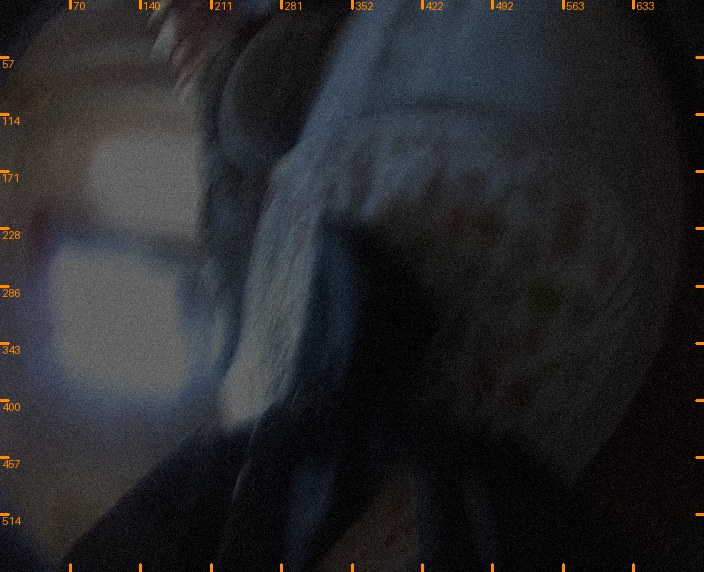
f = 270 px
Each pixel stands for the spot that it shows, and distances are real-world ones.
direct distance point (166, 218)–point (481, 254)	2.27 m
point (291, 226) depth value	0.36 m
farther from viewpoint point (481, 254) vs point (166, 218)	point (166, 218)
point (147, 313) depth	1.99 m
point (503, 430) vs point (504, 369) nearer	point (503, 430)
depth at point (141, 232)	1.60 m
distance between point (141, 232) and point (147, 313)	0.82 m
